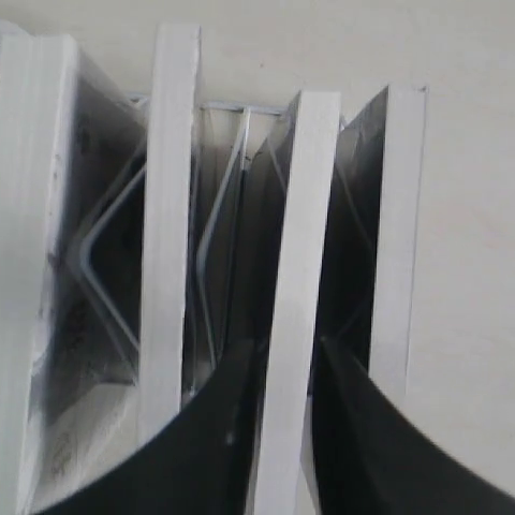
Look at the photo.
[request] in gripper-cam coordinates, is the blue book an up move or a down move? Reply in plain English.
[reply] Nudge it up.
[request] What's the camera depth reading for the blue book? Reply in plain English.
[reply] The blue book sits about 14.5 cm away.
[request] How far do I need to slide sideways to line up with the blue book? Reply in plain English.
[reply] Looks like 0.5 cm to the right.
